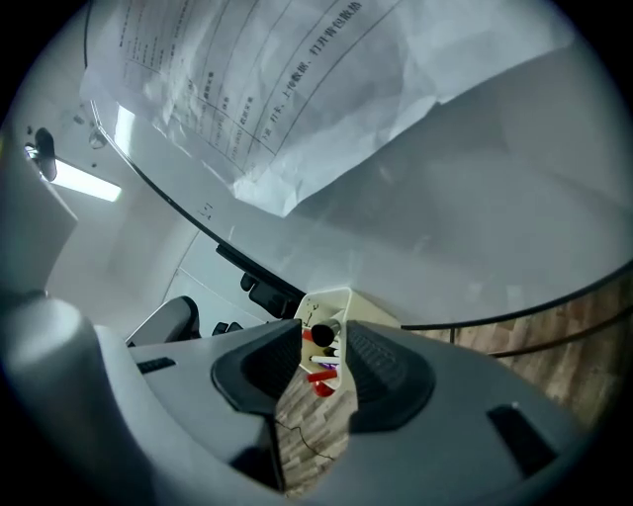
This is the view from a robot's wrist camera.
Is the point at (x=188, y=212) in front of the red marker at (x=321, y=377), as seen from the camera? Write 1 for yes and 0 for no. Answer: 0
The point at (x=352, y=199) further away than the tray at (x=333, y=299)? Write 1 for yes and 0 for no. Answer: 0
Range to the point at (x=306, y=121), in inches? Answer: 2.0 in
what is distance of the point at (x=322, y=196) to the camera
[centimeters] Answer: 8.3 cm
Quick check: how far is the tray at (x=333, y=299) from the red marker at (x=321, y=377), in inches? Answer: 3.9 in
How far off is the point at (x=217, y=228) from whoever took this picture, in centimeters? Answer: 18.2 cm
